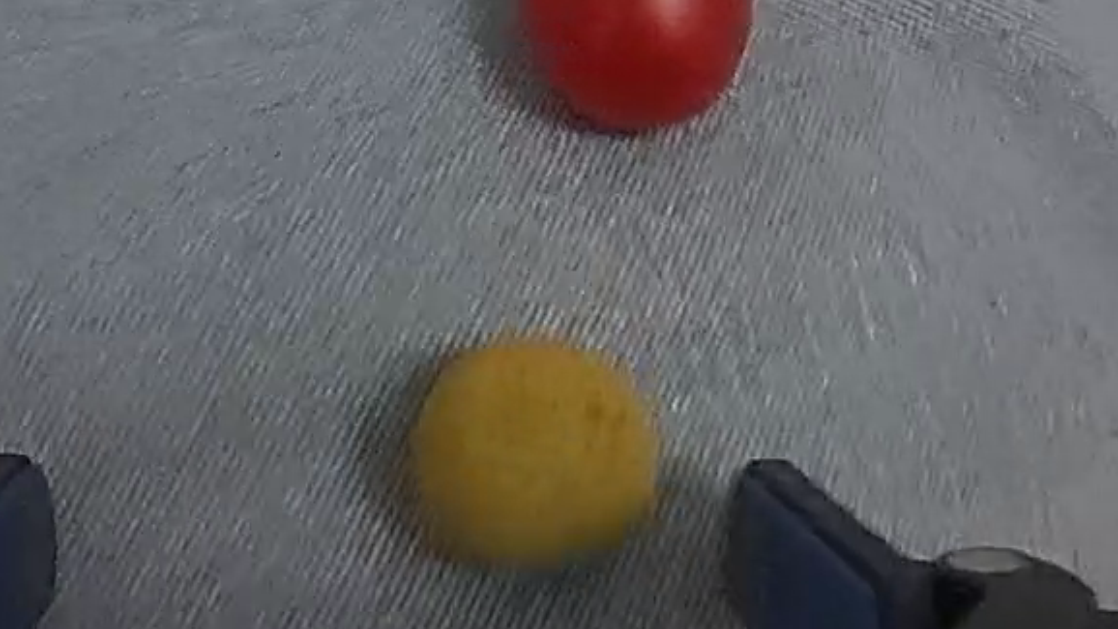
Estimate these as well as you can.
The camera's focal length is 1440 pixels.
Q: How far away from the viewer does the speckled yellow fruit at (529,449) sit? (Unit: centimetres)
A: It's about 15 centimetres away.
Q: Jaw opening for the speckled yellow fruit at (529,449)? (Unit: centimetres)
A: Somewhere near 3 centimetres.
